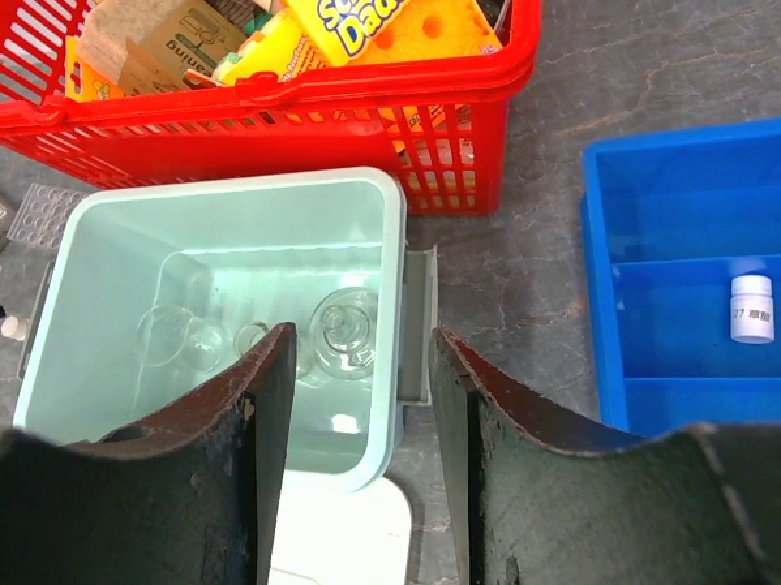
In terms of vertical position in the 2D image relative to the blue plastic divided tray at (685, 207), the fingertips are further down.
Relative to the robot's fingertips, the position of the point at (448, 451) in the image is lower.
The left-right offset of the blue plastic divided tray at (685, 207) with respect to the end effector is 267mm right.
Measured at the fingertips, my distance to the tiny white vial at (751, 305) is 348mm.
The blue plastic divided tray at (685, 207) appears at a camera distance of 419mm.
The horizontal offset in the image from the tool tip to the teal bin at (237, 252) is 121mm left.
